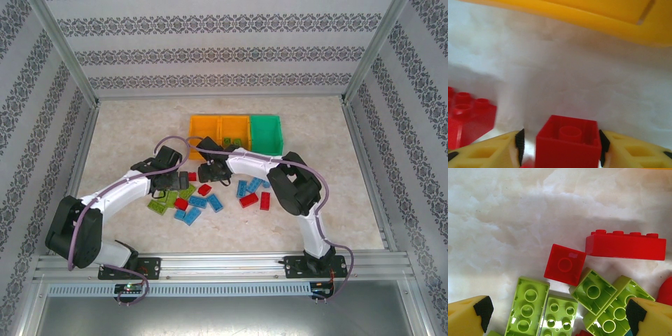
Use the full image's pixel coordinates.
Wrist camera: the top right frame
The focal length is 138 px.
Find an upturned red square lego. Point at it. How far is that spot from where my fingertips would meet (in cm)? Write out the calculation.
Where the fingertips would meet: at (561, 137), depth ≈ 9.3 cm
Upturned red square lego: at (569, 147), depth ≈ 6.8 cm
Forward = object depth − fingertip depth = 6.8 − 9.3 = -2.5 cm
Right of the fingertips ≈ 0.4 cm
Down from the fingertips ≈ -0.5 cm
Straight-line distance = √(forward² + right² + down²) = √((-2.5)² + 0.4² + (-0.5)²) = 2.6 cm
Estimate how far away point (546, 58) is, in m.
0.094
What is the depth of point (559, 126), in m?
0.093
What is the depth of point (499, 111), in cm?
10.6
